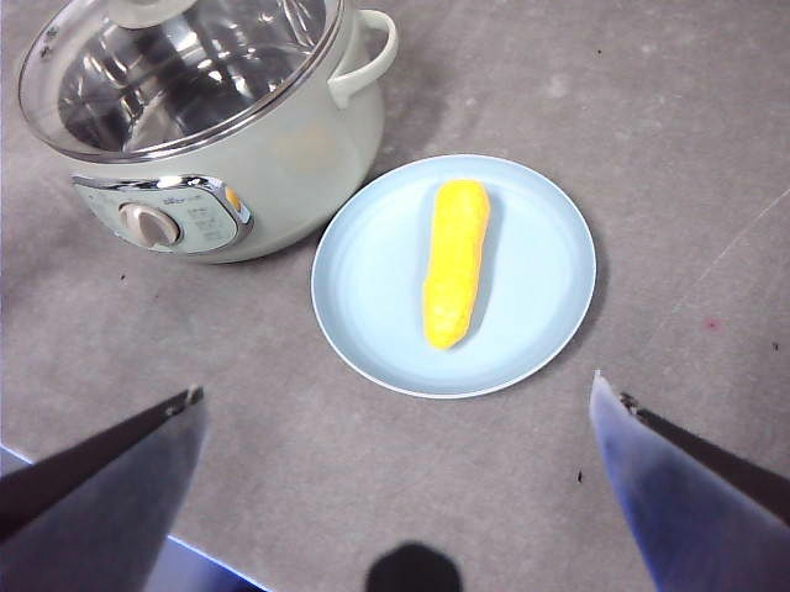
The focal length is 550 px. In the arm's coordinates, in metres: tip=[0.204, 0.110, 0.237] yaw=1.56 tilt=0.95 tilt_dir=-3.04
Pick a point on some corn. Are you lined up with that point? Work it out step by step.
Corn: at (454, 262)
Going straight down, the gripper lands at: (461, 548)
Gap right in the image ≈ 0.007 m
Gap up in the image ≈ 0.171 m
Image right, in the arm's axes = (cos(yaw), sin(yaw)) = (cos(1.56), sin(1.56)) = (0.011, 1.000)
Image up, in the arm's axes = (-sin(yaw), cos(yaw)) = (-1.000, 0.011)
Move = gap right × image right + gap up × image up = 0.007 × (0.011, 1.000) + 0.171 × (-1.000, 0.011) = (-0.171, 0.009) m
Goal = tip + move = (0.204, 0.110) + (-0.171, 0.009) = (0.033, 0.119) m
Distance to move = √((-0.171)² + 0.009²) = 0.171 m
Lined up (within 0.02 m)? 0.171 ≥ 0.02, so no
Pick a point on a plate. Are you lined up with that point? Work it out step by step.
Plate: at (543, 267)
Going straight down, the gripper lands at: (461, 548)
Gap right in the image ≈ 0.068 m
Gap up in the image ≈ 0.181 m
Image right, in the arm's axes = (cos(yaw), sin(yaw)) = (cos(1.56), sin(1.56)) = (0.011, 1.000)
Image up, in the arm's axes = (-sin(yaw), cos(yaw)) = (-1.000, 0.011)
Move = gap right × image right + gap up × image up = 0.068 × (0.011, 1.000) + 0.181 × (-1.000, 0.011) = (-0.180, 0.070) m
Goal = tip + move = (0.204, 0.110) + (-0.180, 0.070) = (0.024, 0.180) m
Distance to move = √((-0.180)² + 0.070²) = 0.193 m
Lined up (within 0.02 m)? 0.193 ≥ 0.02, so no
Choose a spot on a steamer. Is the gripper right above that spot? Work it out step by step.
Steamer: at (247, 148)
Going straight down, the gripper lands at: (461, 548)
Gap right in the image ≈ -0.115 m
Gap up in the image ≈ 0.213 m
Image right, in the arm's axes = (cos(yaw), sin(yaw)) = (cos(1.56), sin(1.56)) = (0.011, 1.000)
Image up, in the arm's axes = (-sin(yaw), cos(yaw)) = (-1.000, 0.011)
Move = gap right × image right + gap up × image up = -0.115 × (0.011, 1.000) + 0.213 × (-1.000, 0.011) = (-0.214, -0.113) m
Goal = tip + move = (0.204, 0.110) + (-0.214, -0.113) = (-0.010, -0.003) m
Distance to move = √((-0.214)² + (-0.113)²) = 0.242 m
Lined up (within 0.02 m)? 0.242 ≥ 0.02, so no
